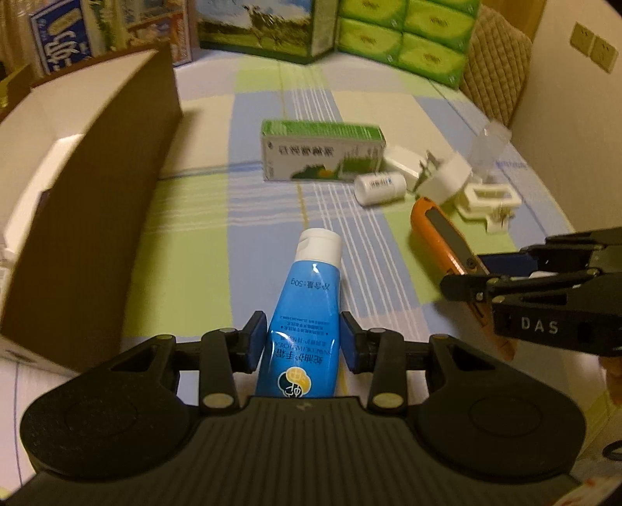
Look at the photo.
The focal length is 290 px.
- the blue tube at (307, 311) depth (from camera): 0.147 m.
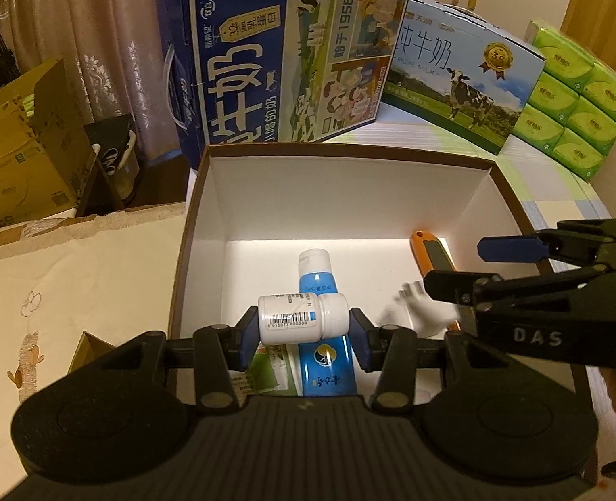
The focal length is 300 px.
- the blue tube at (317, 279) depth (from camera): 0.249 m.
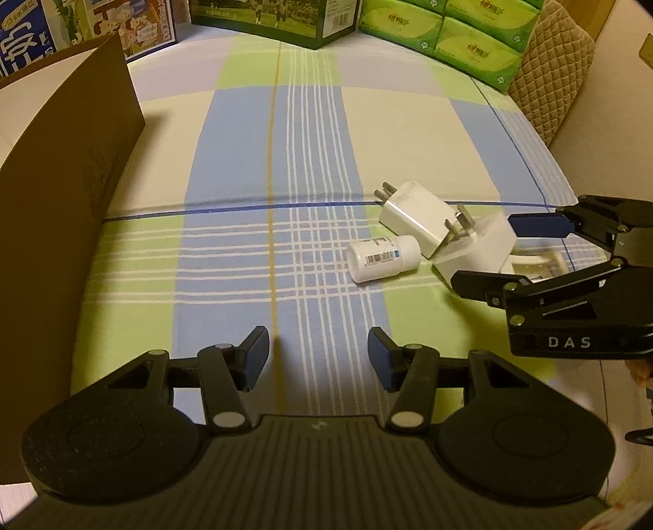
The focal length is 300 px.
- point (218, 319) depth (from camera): 0.191 m.
